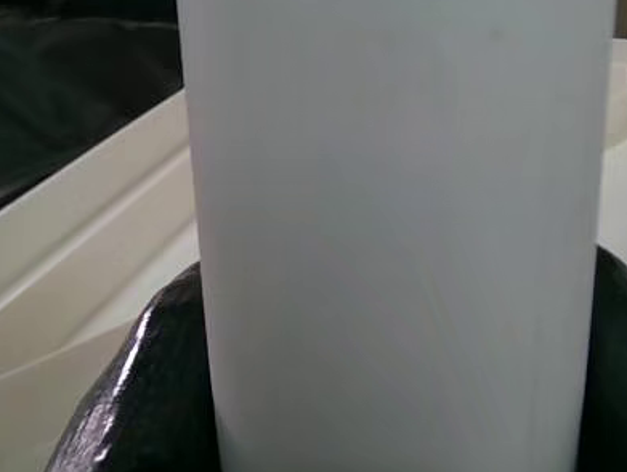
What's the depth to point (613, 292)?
Point (613, 292) is at a depth of 6.7 cm.
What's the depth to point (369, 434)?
Point (369, 434) is at a depth of 5.6 cm.
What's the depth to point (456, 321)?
Point (456, 321) is at a depth of 5.4 cm.
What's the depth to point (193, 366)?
Point (193, 366) is at a depth of 6.4 cm.
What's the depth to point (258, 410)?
Point (258, 410) is at a depth of 5.8 cm.
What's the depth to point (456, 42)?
Point (456, 42) is at a depth of 5.1 cm.
